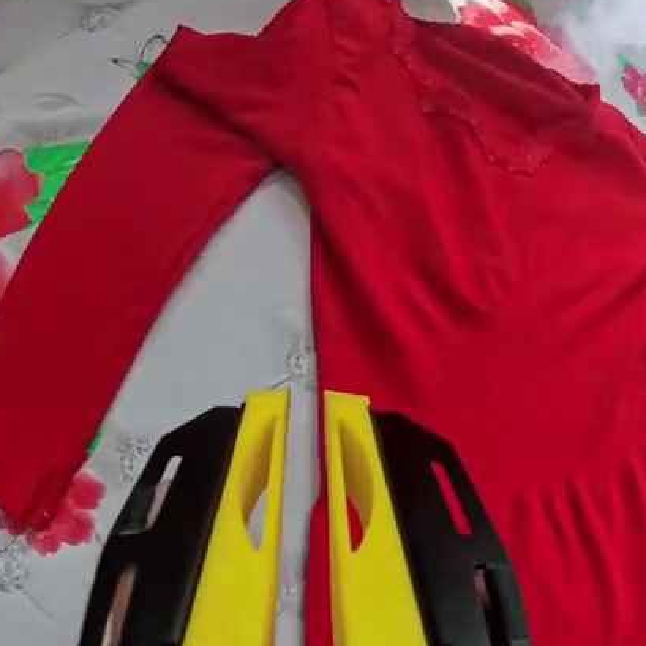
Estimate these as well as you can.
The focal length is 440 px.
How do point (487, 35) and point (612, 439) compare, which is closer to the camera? point (612, 439)
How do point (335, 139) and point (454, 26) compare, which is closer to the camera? point (335, 139)
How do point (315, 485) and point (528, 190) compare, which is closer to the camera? point (315, 485)
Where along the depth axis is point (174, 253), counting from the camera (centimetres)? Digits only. 26.9
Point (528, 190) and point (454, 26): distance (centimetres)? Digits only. 17.4
